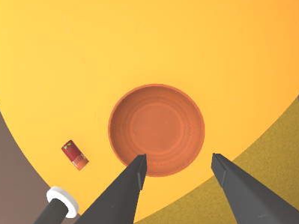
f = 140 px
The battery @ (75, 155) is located 18 cm from the end effector's fingertips.
